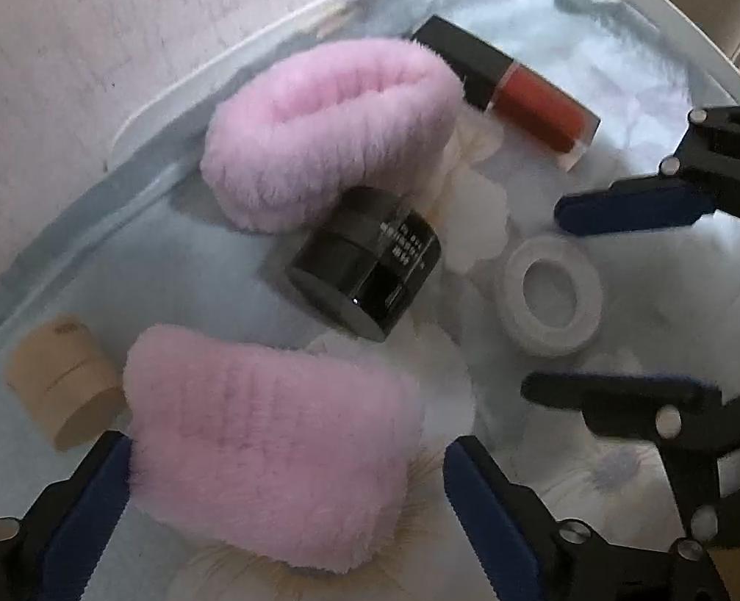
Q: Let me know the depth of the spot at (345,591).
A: About 5.6 inches.
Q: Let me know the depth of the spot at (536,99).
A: About 7.8 inches.
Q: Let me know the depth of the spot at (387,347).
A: About 7.0 inches.
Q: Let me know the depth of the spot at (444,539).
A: About 6.0 inches.
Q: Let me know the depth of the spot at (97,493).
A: About 3.1 inches.
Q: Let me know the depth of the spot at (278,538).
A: About 4.3 inches.
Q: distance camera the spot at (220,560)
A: About 5.6 inches.
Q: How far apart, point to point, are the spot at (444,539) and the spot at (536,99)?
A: About 7.9 inches.
